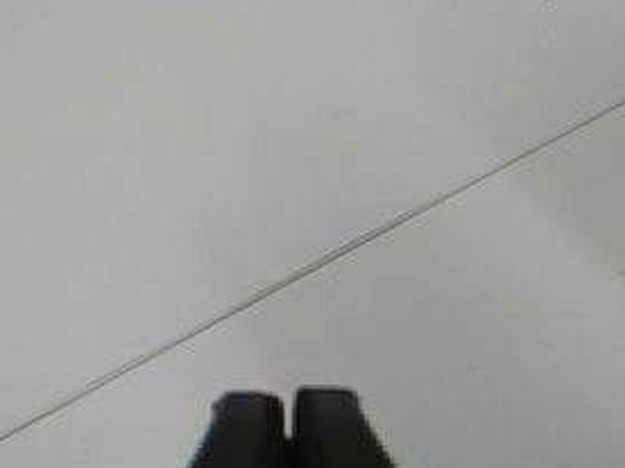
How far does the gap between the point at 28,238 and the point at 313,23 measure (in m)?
0.22

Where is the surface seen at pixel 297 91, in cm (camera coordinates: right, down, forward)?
(-0.9, -8.4, 65.1)

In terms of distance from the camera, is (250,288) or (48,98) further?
(48,98)

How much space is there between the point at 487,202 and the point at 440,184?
28 mm

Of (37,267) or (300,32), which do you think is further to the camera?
(300,32)

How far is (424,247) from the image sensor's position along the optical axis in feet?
1.84

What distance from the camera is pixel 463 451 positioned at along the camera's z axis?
491mm

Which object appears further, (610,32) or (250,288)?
(610,32)

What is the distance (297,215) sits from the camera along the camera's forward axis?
0.59m

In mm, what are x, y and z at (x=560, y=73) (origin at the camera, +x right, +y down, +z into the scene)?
(137, -89, 617)

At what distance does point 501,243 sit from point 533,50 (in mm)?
136

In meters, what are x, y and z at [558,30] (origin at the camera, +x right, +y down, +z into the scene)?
(0.140, -0.116, 0.637)

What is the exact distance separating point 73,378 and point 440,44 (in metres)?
0.28

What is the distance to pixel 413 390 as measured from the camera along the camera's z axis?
20.22 inches

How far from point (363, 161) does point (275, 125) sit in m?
0.06

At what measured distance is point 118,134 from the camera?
659mm

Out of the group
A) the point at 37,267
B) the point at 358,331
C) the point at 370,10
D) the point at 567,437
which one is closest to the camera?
the point at 567,437

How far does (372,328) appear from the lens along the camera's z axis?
0.54 meters

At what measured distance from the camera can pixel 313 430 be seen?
0.353 ft

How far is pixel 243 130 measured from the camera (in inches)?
25.19

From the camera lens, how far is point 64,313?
1.910ft

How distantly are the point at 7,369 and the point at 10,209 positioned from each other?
11.1cm

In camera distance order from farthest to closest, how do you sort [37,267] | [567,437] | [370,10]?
[370,10]
[37,267]
[567,437]
